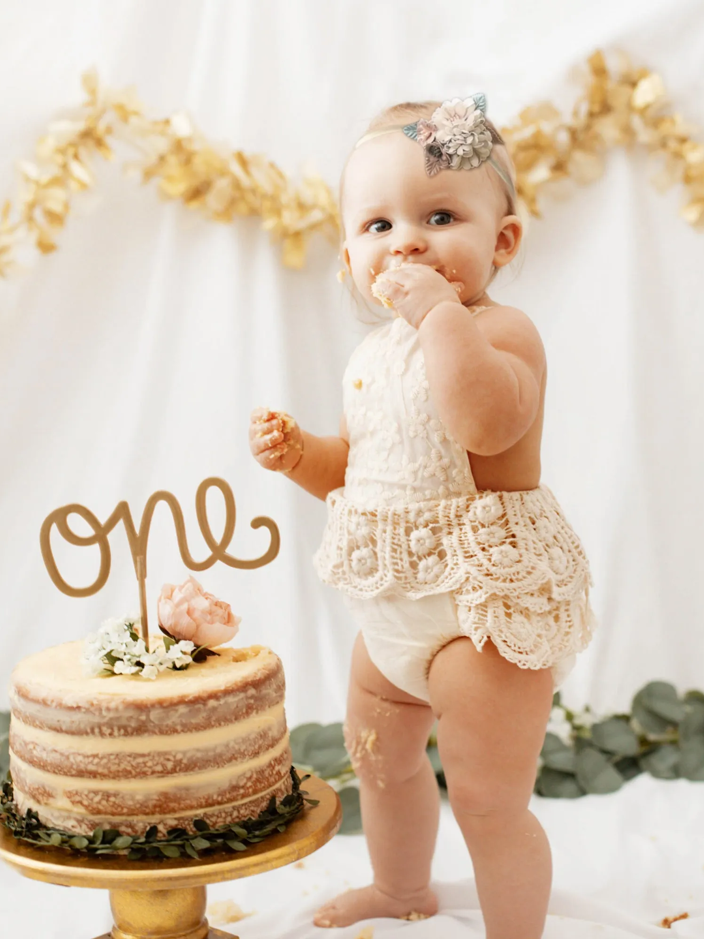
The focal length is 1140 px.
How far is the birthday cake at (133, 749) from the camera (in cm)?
128.5
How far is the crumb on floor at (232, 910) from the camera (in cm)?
174.4
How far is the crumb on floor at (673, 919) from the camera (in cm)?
170.0
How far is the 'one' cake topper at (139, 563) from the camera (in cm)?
141.4
